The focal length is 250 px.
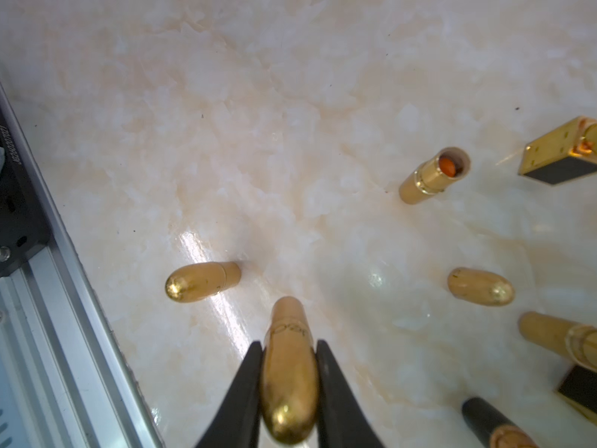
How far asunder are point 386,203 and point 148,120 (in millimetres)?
210

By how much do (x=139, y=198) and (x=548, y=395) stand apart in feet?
1.019

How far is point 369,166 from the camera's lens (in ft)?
0.623

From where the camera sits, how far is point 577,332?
0.134 metres

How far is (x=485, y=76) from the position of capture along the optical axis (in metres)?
0.191

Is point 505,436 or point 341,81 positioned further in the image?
point 341,81

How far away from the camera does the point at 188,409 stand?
180mm

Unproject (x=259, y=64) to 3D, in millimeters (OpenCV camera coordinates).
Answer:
(-33, -127, 210)

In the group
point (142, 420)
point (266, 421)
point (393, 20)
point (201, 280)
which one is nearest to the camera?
point (266, 421)

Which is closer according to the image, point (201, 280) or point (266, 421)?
point (266, 421)

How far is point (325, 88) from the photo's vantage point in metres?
0.201

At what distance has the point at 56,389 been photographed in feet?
0.625

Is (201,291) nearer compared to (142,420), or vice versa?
(201,291)

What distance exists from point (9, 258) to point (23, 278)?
19 millimetres

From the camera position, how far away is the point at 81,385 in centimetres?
19.0

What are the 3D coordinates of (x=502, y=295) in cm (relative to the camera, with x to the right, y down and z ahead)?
(10.6, 3.5, 13.7)

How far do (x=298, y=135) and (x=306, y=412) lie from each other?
0.565 ft

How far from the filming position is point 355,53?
203 mm

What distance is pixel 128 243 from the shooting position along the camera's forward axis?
0.201 metres

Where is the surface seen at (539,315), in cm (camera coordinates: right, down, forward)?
(14.6, 5.2, 16.1)

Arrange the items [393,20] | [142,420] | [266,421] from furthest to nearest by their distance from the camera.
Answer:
[393,20]
[142,420]
[266,421]

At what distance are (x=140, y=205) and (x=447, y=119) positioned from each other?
0.820 feet

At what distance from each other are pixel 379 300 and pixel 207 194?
0.149 metres
